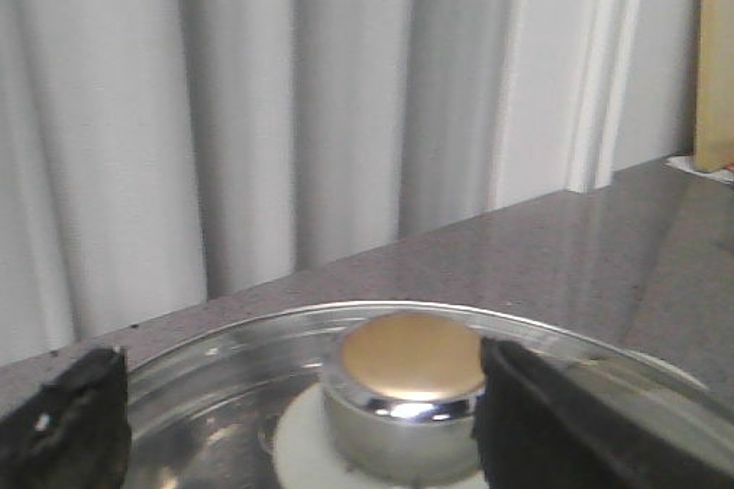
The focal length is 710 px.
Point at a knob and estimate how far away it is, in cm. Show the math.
Position in the image: (403, 379)
Opposite edges: (402, 313), (402, 485)
Size in the image = 485 - 313 = 172 px
True size ≈ 4.5 cm
Distance from the camera = focal length × true size / size in the image = 710 × 4.5 / 172 = 18.6 cm
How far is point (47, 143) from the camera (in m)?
0.533
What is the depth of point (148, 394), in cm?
27.1
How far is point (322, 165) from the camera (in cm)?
69.4
